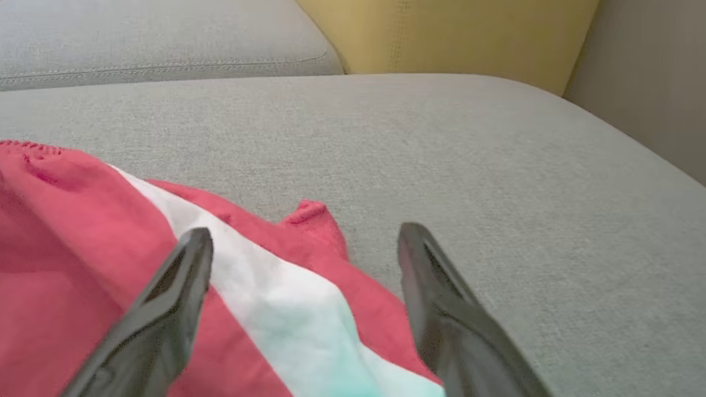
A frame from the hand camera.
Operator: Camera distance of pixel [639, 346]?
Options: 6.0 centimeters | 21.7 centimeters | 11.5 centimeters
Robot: 21.7 centimeters
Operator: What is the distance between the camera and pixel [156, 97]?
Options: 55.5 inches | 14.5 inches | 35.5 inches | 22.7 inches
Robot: 14.5 inches
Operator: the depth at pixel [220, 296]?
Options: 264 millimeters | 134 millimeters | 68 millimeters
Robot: 134 millimeters
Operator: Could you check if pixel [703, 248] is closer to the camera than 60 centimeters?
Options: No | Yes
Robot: Yes
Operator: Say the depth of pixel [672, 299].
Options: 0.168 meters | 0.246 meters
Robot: 0.246 meters
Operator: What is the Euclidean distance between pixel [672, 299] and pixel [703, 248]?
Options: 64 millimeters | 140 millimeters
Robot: 64 millimeters
